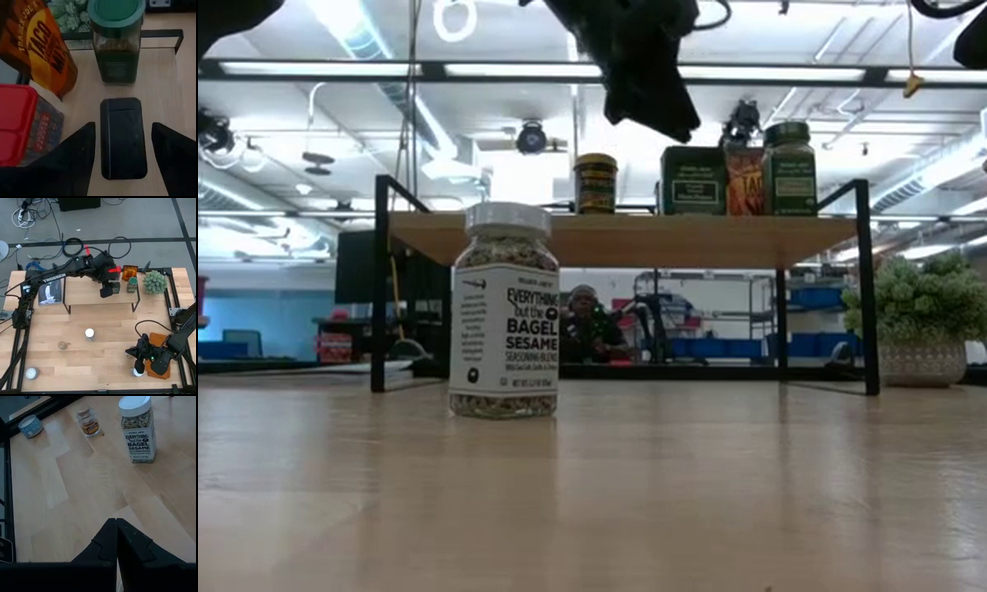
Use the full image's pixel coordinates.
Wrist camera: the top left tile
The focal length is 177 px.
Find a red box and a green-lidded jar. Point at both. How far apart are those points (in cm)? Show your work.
Red box: pixel (12, 125), depth ≈ 12.4 cm
Green-lidded jar: pixel (116, 38), depth ≈ 13.6 cm
Gap in the image plane ≈ 9.9 cm
Depth gap = 13.6 - 12.4 = 1.2 cm
Total distance = √(gap in the image plane² + depth gap²) = √(9.9² + 1.2²) = 10.0 cm
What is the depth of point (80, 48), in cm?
22.6
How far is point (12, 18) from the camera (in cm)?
12.1
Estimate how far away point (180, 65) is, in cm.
37.2
